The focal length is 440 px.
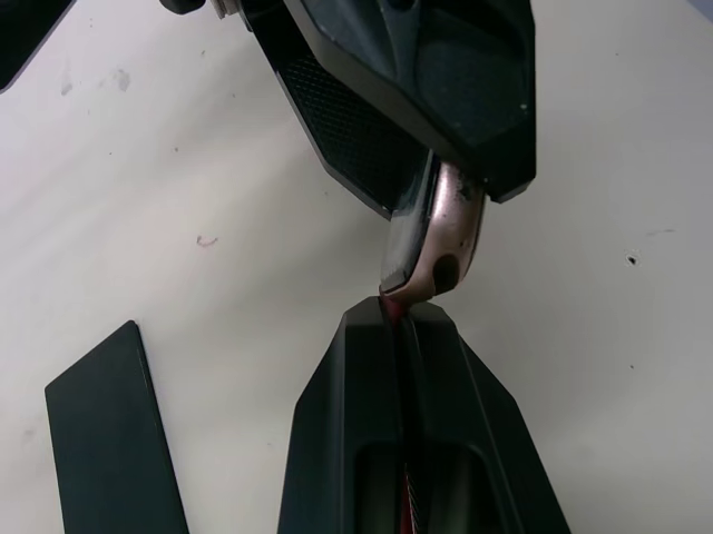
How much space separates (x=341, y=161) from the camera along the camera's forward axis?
0.10 meters

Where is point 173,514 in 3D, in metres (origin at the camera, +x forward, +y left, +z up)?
(0.151, 0.062, -0.086)

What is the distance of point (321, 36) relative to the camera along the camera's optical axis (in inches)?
2.32

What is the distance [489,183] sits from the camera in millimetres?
60

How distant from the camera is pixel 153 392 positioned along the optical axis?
0.18m

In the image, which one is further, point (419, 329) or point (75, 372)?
point (75, 372)

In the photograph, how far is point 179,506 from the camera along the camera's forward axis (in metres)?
0.15

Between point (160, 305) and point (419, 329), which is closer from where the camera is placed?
point (419, 329)

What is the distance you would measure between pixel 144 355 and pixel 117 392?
0.02 m

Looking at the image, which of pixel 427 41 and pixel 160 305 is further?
pixel 160 305

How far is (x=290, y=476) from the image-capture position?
0.202 ft

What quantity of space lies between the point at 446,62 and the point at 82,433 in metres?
0.21

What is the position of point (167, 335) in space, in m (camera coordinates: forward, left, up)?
(0.186, 0.078, -0.029)

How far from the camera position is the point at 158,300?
19.5 centimetres

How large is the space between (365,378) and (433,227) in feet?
0.08

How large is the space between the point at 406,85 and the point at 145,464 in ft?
0.56

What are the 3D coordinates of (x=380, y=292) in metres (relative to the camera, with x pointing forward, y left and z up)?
(0.086, -0.006, -0.005)

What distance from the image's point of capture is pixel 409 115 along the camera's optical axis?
6.1 cm

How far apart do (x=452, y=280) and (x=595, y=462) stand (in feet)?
0.23

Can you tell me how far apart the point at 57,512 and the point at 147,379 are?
69 millimetres

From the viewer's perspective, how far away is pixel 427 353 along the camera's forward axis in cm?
6.9
